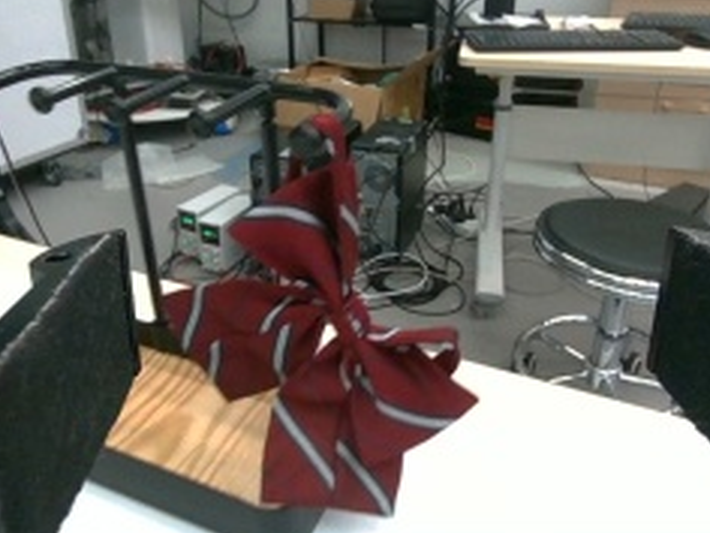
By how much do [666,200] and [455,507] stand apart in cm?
201.2

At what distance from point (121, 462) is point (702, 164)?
1.79 m

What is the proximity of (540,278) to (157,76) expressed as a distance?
165.7cm

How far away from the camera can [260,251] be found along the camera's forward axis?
255 mm

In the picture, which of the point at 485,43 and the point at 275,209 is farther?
the point at 485,43

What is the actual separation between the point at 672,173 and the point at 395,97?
1.04 m

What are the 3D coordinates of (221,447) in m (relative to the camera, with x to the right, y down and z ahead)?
(-0.070, 0.094, 0.344)

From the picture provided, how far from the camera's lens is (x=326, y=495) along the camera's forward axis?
28.6 centimetres

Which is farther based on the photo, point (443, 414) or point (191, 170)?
point (191, 170)

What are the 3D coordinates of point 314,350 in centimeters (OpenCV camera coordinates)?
(-1.8, 3.6, 28.5)

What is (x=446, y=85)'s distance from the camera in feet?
9.05

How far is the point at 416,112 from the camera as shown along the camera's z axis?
9.067 feet

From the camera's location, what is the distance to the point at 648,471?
34.8 cm

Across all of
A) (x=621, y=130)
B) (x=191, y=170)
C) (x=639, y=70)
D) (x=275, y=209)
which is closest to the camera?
(x=275, y=209)

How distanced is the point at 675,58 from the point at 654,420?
1.12 metres

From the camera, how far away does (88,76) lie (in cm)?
31.3

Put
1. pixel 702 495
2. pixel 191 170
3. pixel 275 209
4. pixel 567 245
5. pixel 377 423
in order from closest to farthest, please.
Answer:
pixel 275 209 → pixel 377 423 → pixel 702 495 → pixel 567 245 → pixel 191 170

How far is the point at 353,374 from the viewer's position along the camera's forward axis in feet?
0.92

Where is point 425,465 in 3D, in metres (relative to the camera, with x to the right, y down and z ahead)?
(0.037, 0.104, 0.348)

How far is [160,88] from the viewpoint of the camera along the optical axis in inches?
11.96

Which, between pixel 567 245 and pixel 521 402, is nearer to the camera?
pixel 521 402

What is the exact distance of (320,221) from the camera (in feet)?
0.84

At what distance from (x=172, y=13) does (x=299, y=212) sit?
9.673ft
